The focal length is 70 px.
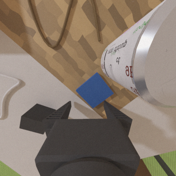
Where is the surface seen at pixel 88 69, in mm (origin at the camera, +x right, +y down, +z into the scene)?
(0, -38, 147)

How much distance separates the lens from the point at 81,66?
0.473 ft

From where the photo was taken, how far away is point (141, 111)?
188 mm

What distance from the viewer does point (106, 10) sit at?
0.116 metres

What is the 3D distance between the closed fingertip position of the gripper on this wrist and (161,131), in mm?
254

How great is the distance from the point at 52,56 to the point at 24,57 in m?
0.053

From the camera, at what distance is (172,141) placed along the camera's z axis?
232 mm

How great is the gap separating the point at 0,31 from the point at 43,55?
0.077 m

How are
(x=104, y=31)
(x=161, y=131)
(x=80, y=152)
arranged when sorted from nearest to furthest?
1. (x=80, y=152)
2. (x=104, y=31)
3. (x=161, y=131)

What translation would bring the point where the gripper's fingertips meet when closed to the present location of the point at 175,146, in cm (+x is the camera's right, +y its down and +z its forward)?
(30.6, 16.8, 7.6)

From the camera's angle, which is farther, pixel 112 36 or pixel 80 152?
pixel 112 36

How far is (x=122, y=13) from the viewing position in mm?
117

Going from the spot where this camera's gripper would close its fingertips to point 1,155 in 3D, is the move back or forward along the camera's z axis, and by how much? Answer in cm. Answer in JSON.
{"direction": "forward", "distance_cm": 6.6}

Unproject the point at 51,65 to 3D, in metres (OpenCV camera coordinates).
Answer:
(-0.074, -0.045, 0.142)

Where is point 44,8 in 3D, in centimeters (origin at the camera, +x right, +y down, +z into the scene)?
(-7.1, -12.9, 11.3)

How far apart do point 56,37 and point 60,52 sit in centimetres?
2.5

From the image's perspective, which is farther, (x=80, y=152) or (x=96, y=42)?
(x=96, y=42)

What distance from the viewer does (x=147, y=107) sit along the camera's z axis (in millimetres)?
184

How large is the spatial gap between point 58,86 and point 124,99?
6.38 inches

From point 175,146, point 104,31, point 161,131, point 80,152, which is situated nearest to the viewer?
point 80,152

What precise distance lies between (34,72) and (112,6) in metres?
0.186

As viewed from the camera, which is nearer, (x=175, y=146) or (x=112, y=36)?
(x=112, y=36)

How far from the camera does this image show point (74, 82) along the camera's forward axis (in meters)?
0.155

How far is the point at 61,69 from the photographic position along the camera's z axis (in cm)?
14.5

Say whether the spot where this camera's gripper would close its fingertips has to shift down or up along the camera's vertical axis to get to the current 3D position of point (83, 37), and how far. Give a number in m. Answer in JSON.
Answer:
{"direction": "up", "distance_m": 0.129}

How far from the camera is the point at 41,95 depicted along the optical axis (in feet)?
0.537

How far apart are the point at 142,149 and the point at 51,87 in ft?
1.173
